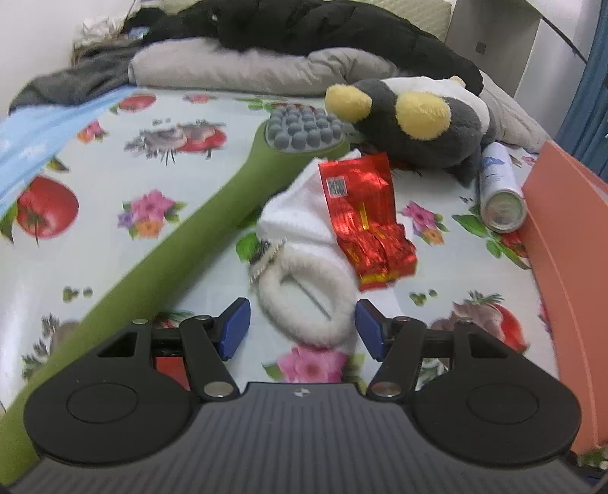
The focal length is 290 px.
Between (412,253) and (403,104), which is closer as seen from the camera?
(412,253)

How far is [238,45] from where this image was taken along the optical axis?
46.8cm

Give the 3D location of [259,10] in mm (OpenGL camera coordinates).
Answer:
(-85, 444, -414)

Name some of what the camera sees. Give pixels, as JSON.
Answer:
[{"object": "white fluffy ring", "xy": [304, 300]}]

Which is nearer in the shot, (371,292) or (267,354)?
(267,354)

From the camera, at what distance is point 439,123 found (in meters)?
0.234

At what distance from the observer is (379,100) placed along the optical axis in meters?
0.293

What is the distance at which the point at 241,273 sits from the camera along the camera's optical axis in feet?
0.619

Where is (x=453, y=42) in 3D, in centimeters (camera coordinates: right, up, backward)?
(104.7, 137.8, -142.4)

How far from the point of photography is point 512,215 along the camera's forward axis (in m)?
0.262

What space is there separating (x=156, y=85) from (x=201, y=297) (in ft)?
1.488

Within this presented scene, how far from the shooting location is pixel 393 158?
34.5 cm

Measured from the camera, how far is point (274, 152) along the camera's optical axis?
0.794 feet

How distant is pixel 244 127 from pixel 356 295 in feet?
0.860

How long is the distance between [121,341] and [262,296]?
0.104 meters

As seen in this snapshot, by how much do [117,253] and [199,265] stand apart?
6.7 centimetres

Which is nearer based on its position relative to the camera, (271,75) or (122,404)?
(122,404)

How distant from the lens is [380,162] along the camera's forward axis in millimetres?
210
